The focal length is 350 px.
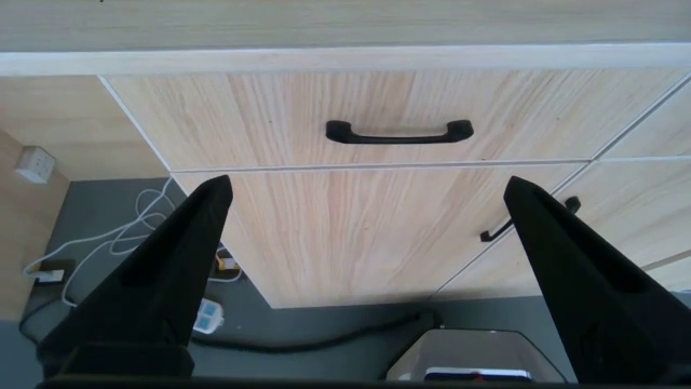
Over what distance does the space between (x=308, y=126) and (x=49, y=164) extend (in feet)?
3.554

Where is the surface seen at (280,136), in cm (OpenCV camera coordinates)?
(-5.8, -5.4, 31.4)

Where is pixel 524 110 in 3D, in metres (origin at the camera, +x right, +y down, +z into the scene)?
(0.149, -0.074, 0.305)

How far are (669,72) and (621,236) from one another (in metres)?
0.439

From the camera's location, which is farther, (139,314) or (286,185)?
(286,185)

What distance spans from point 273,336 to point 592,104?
906 millimetres

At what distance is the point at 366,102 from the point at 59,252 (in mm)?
1152

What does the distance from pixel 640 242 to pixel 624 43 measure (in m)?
0.566

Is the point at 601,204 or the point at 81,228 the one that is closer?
the point at 601,204

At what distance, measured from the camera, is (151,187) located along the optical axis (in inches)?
44.80

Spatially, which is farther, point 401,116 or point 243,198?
point 243,198

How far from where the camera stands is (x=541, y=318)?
3.431ft

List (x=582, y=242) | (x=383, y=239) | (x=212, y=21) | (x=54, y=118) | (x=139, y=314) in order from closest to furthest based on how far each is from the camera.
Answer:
1. (x=139, y=314)
2. (x=582, y=242)
3. (x=212, y=21)
4. (x=383, y=239)
5. (x=54, y=118)

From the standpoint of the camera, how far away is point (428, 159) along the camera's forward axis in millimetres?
363

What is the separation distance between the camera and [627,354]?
75 mm

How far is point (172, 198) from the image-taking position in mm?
1134

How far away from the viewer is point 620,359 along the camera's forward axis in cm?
7.8

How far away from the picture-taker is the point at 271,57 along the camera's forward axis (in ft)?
0.780

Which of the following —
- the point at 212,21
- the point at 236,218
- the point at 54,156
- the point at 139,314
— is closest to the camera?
the point at 139,314

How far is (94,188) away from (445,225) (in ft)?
3.667

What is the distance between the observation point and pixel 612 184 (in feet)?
1.436

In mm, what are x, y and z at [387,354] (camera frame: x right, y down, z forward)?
(107, 422, 974)

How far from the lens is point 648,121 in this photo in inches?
13.03
